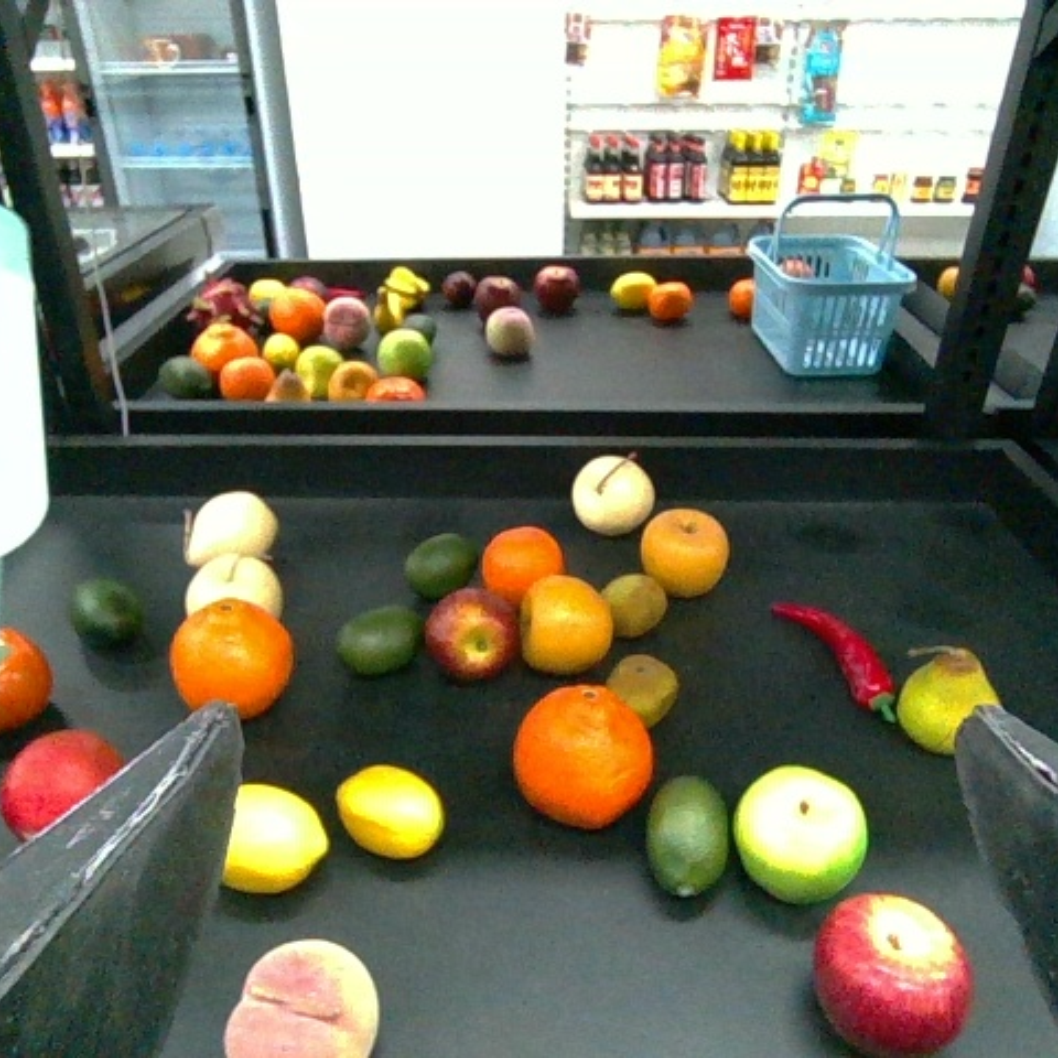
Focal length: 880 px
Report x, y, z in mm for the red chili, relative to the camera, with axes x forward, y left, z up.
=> (735, -281, -99)
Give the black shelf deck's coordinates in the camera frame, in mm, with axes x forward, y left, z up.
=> (541, 26, -255)
